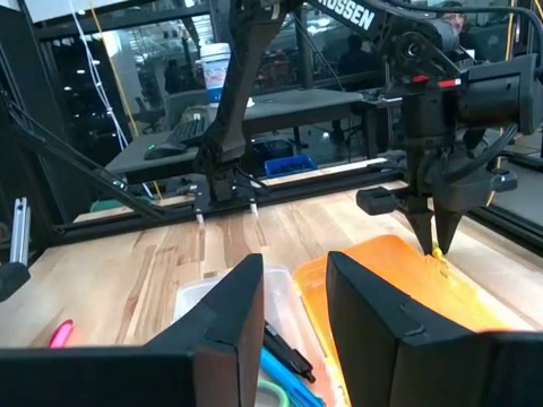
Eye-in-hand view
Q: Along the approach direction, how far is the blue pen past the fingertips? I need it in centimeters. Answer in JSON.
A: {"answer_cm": 15.4}
